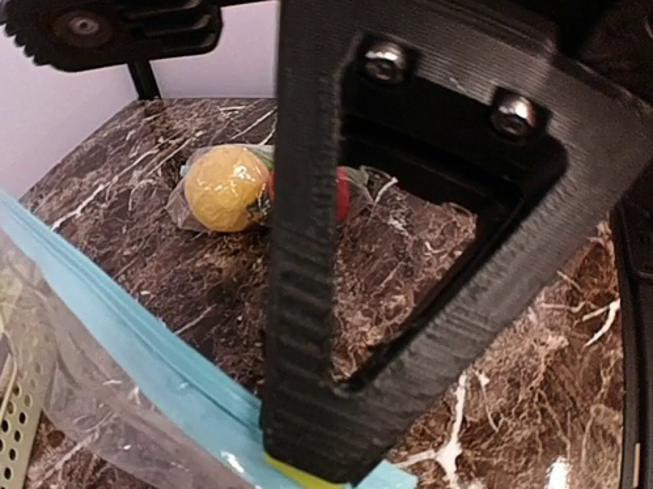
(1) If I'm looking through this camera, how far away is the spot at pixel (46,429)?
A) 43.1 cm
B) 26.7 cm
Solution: B
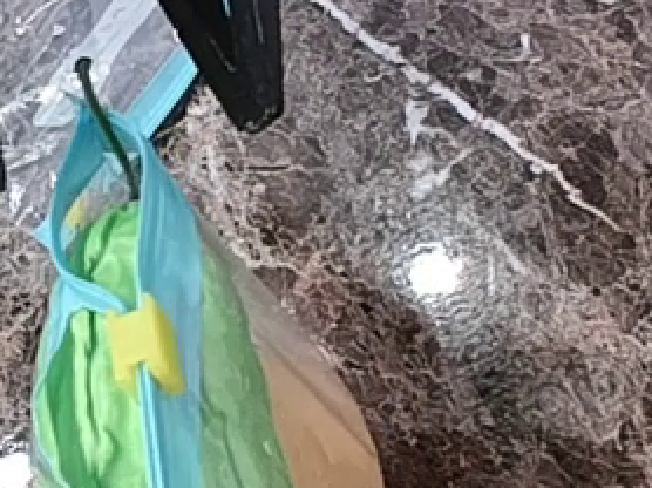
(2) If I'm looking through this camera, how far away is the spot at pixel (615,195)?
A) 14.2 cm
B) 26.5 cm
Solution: B
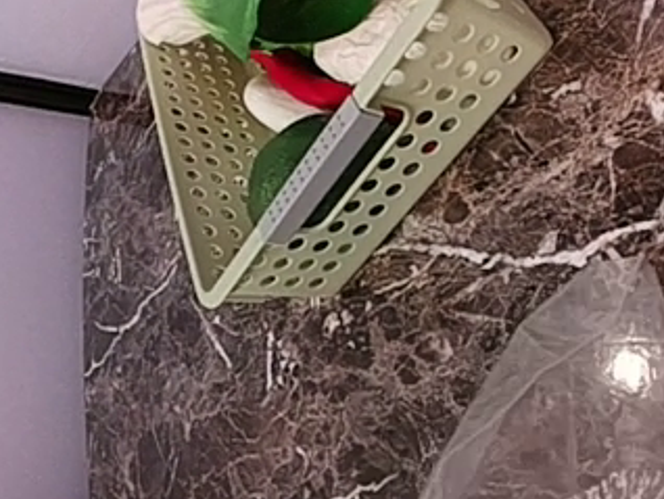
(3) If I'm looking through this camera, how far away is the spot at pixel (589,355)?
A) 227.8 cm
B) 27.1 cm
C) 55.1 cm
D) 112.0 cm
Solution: B
